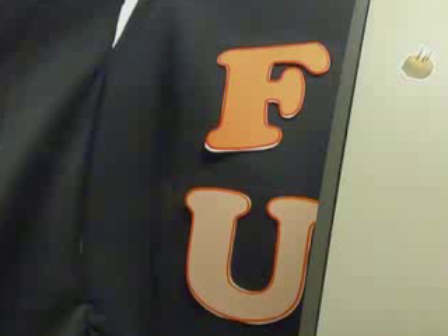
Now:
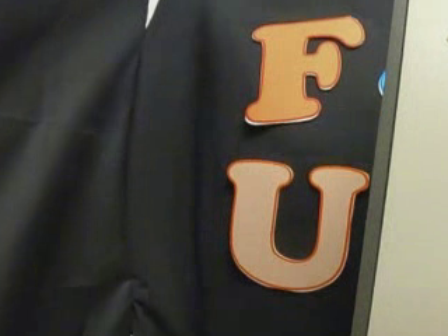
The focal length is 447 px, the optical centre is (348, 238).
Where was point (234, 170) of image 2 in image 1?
[192, 197]
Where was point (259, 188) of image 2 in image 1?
[217, 216]
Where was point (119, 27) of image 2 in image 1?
[86, 45]
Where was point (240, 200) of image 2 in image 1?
[197, 229]
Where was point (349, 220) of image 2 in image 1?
[305, 253]
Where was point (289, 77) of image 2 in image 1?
[251, 104]
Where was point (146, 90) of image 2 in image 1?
[109, 111]
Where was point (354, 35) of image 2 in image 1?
[320, 62]
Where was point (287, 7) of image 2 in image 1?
[255, 31]
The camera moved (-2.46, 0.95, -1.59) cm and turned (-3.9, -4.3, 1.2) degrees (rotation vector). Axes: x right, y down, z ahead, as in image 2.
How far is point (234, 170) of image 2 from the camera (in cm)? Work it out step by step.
Same point in image 1: (192, 197)
Lens distortion: too large to triangulate
Depth ≈ 110.1 cm
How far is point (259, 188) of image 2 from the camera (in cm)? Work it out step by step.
Same point in image 1: (217, 216)
Lens distortion: too large to triangulate
Depth ≈ 109.7 cm
